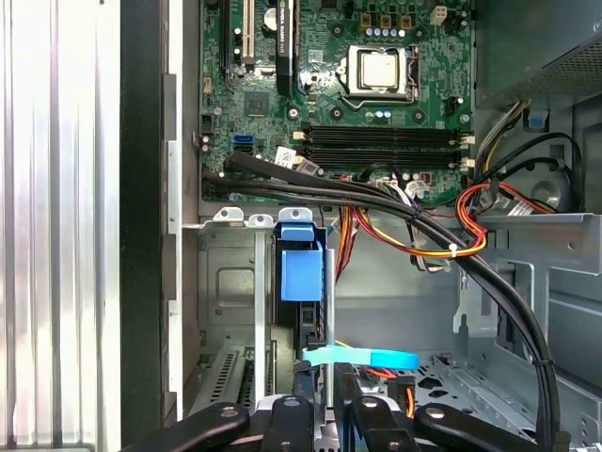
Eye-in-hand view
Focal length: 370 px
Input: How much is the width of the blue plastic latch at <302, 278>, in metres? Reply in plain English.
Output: About 0.020 m across.
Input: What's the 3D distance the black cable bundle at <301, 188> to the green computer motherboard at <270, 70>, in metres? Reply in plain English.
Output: 0.133 m or so.
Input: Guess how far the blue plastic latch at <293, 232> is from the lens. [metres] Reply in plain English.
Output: Its depth is about 0.188 m.
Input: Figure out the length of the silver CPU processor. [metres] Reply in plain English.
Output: Estimated 0.074 m.
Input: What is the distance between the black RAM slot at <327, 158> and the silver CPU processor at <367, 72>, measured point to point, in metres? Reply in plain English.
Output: Looks like 0.085 m.
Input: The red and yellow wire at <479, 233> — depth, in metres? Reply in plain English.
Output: Depth: 0.282 m.
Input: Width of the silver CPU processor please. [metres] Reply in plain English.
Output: Probably around 0.049 m.
